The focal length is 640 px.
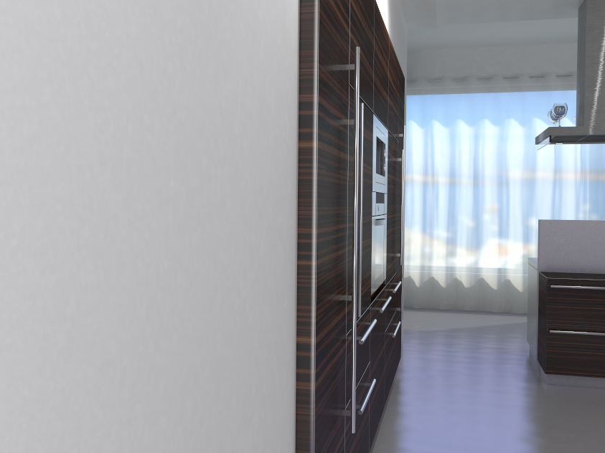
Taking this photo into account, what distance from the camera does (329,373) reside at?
2.22 meters

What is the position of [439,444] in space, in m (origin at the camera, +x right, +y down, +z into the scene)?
(0.81, 1.29, 3.80)

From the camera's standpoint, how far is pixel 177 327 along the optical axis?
111 cm

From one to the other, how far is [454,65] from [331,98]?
6847 millimetres

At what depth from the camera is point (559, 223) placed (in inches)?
214

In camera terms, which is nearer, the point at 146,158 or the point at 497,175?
the point at 146,158

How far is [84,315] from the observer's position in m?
0.83

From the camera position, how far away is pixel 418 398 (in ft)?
15.4

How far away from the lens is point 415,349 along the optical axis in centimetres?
626

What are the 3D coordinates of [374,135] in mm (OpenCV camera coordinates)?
(379, -484, 3362)

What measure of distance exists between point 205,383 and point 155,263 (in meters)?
0.34

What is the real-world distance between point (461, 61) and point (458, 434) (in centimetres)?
582

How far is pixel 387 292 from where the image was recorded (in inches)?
167

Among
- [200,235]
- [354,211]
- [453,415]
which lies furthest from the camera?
[453,415]

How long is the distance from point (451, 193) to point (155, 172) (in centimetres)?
780

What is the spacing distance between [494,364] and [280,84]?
464 cm

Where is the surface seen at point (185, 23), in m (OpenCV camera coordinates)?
(-0.21, -0.36, 1.12)

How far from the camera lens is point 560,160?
26.9ft

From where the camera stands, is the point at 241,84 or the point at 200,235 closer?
the point at 200,235

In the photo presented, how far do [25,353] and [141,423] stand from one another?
1.07 ft

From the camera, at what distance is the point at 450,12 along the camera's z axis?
19.3ft

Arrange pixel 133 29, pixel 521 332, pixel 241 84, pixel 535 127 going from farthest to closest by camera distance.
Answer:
pixel 535 127, pixel 521 332, pixel 241 84, pixel 133 29
